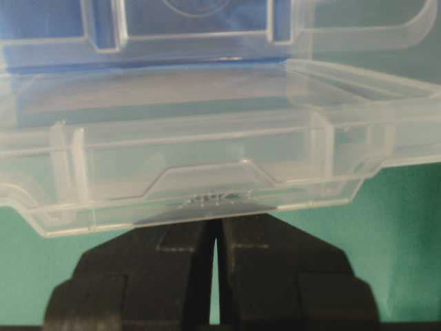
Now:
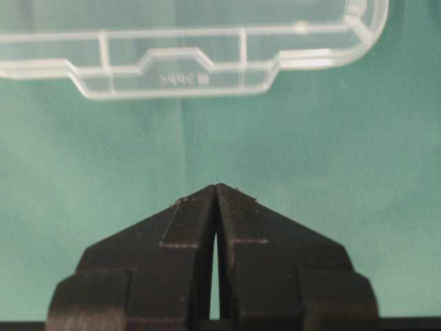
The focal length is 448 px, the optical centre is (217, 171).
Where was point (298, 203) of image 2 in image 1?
out of view
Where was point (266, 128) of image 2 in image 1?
out of view
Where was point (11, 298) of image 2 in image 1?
out of view
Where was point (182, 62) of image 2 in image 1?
moved
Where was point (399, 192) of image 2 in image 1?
out of view
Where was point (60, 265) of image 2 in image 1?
out of view
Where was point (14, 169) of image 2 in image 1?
out of view
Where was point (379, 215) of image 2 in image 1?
out of view
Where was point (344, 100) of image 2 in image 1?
out of view
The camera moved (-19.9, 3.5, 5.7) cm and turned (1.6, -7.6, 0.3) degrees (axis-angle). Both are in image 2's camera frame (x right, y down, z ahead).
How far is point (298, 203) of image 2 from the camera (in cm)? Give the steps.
In image 1: out of view, so can't triangulate
Estimated depth: about 22.5 cm
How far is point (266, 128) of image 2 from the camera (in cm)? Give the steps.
In image 1: out of view, so can't triangulate
Estimated depth: about 21.4 cm
